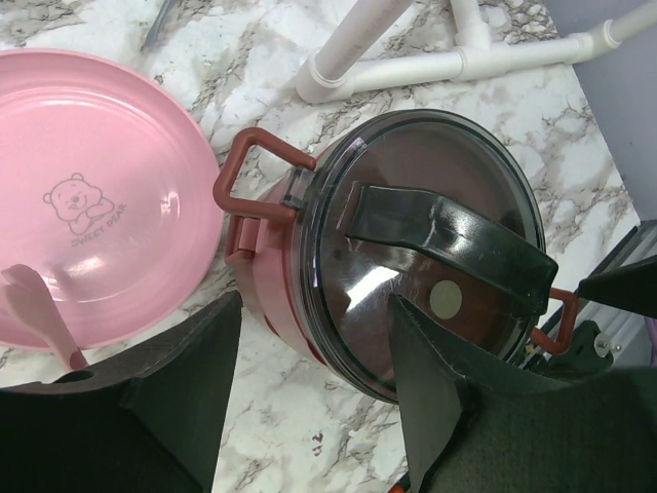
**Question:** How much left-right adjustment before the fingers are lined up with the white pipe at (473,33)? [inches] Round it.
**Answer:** Right: 6 inches

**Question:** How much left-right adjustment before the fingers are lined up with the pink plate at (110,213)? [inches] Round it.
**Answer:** Left: 6 inches

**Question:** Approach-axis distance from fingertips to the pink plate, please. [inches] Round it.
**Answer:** 5 inches

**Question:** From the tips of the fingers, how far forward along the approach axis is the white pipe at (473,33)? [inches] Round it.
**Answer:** 14 inches

